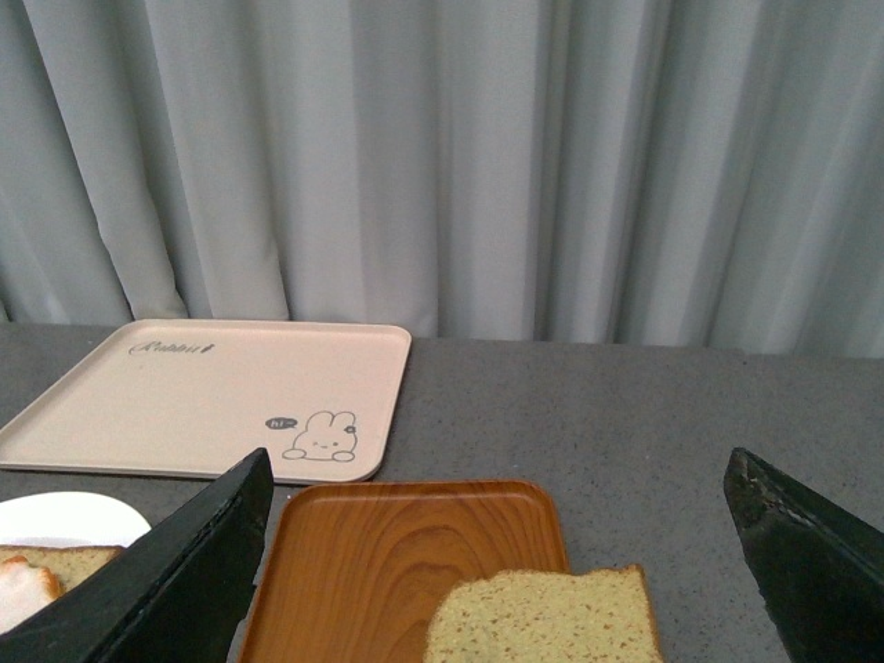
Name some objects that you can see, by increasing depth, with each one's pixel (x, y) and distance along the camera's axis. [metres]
1. bread slice: [600, 615], 0.340 m
2. bread slice: [72, 565], 0.347 m
3. brown wooden tray: [355, 572], 0.403 m
4. white plate: [57, 518], 0.424 m
5. gray curtain: [631, 171], 0.593 m

